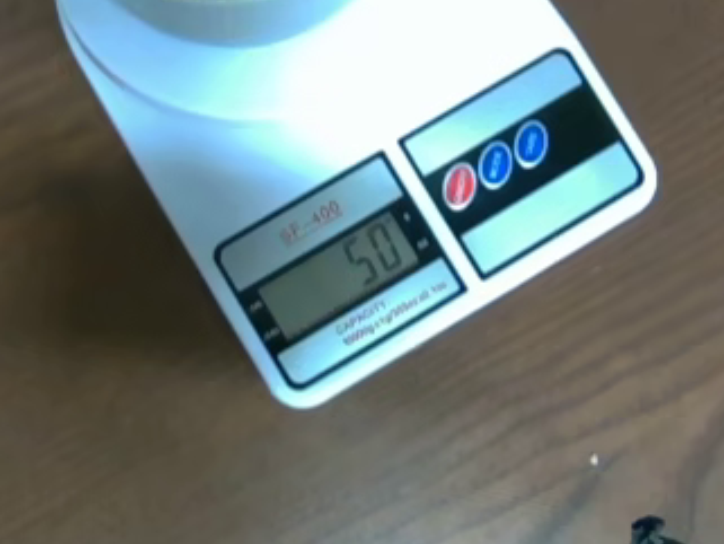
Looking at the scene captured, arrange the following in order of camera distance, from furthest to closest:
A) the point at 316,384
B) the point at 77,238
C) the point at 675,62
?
the point at 675,62
the point at 77,238
the point at 316,384

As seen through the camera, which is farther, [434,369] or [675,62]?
[675,62]

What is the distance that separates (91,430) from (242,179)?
4.00 inches

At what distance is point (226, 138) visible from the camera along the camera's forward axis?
0.25 meters

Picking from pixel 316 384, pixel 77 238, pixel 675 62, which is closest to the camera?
pixel 316 384

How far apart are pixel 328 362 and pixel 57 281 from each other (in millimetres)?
104

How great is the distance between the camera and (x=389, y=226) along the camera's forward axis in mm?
249

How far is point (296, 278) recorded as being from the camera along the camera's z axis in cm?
24.3

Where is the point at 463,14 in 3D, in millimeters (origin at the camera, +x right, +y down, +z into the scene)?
(34, -88, 264)

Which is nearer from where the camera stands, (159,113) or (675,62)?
(159,113)

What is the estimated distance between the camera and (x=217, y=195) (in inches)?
9.59

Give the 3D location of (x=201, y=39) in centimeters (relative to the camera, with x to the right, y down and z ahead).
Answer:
(-5.0, -7.2, 22.7)

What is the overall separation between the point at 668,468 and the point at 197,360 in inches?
6.48

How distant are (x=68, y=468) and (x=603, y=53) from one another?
24.7 centimetres

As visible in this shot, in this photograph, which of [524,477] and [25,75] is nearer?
[524,477]

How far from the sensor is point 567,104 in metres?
0.26

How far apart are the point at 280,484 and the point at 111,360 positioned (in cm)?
7.4

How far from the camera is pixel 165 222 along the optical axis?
0.26 meters

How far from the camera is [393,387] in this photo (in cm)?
25.5

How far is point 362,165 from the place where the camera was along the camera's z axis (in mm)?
250

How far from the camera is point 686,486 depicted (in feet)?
0.83

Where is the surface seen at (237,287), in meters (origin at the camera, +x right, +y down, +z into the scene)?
(-0.041, 0.005, 0.239)

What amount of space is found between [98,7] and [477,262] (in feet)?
0.49
